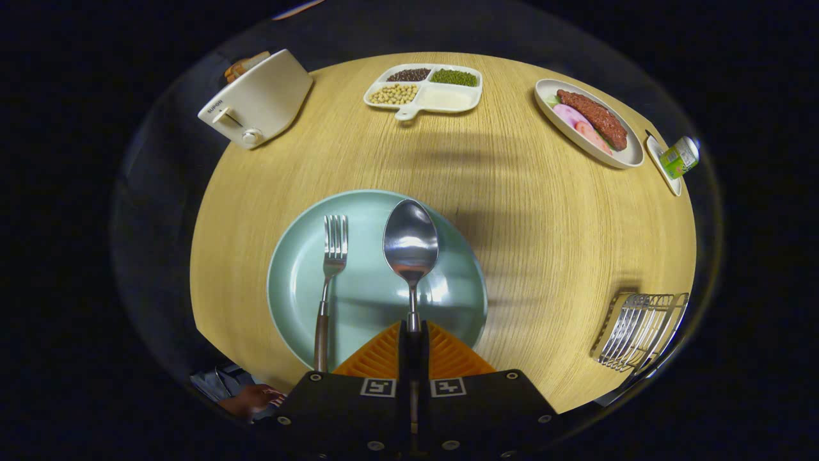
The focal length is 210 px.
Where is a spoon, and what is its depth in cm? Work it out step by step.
Pixel: (411, 246)
Endpoints: (389, 265), (434, 265)
Size in pixels = 434 - 389 = 45 px
True size ~ 3.3 cm
Depth = focal length * true size / size in pixels = 210 * 3.3 / 45 = 15.4 cm
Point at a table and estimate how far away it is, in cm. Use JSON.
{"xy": [544, 244], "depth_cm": 17.6}
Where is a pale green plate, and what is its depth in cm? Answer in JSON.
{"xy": [294, 282], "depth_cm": 18.7}
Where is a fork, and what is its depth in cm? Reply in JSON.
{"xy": [329, 275], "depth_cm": 18.3}
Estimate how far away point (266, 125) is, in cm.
21.8
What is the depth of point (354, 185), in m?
0.217
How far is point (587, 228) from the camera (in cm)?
17.1
